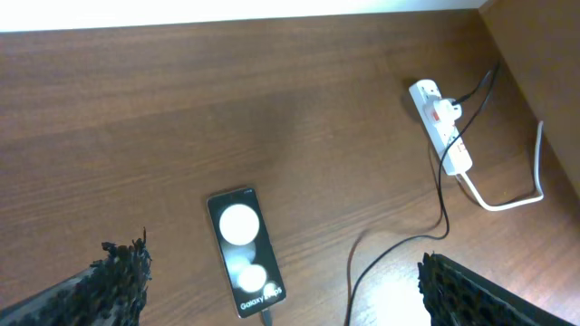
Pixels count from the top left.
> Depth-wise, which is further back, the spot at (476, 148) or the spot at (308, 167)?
spot at (476, 148)
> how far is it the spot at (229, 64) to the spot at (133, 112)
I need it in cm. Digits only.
16.9
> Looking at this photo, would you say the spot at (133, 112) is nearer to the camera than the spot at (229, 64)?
Yes
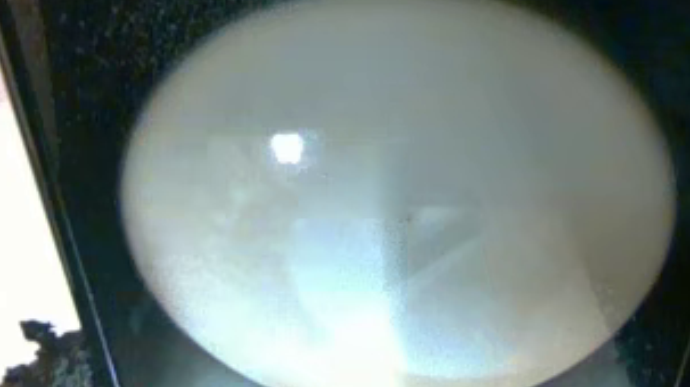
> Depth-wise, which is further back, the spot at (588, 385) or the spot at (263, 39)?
spot at (588, 385)
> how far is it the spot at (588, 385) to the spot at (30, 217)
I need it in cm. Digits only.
22.6
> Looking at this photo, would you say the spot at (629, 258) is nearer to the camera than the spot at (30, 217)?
Yes
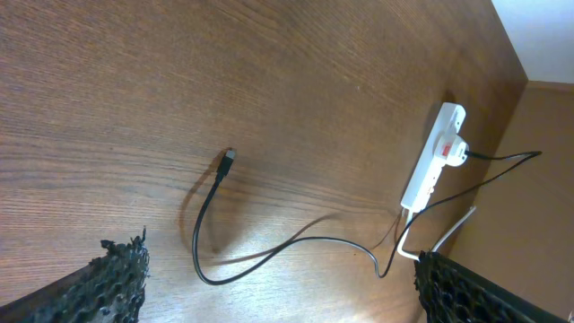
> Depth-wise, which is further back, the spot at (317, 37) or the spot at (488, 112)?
spot at (488, 112)
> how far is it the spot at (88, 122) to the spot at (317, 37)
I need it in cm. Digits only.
22.6
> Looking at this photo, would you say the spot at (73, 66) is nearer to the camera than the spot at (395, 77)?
Yes
